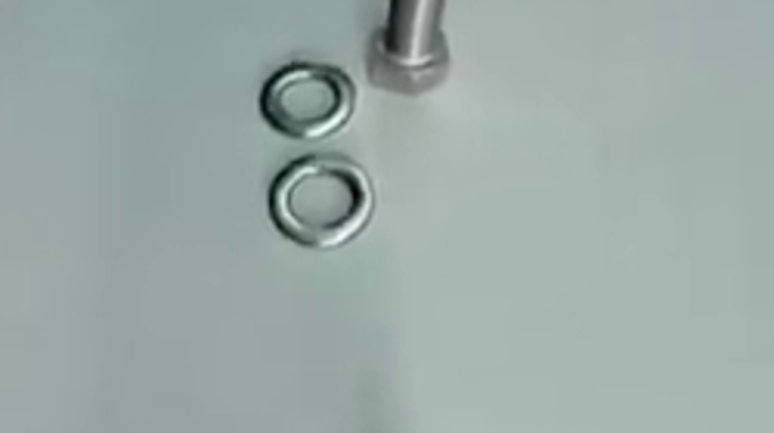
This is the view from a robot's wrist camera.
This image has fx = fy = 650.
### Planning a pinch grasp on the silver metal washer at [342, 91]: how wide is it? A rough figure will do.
~35 mm

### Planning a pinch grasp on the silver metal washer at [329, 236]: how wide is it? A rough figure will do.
~35 mm

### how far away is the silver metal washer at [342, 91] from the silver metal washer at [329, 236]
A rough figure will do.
~62 mm

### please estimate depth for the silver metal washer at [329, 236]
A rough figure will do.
~214 mm

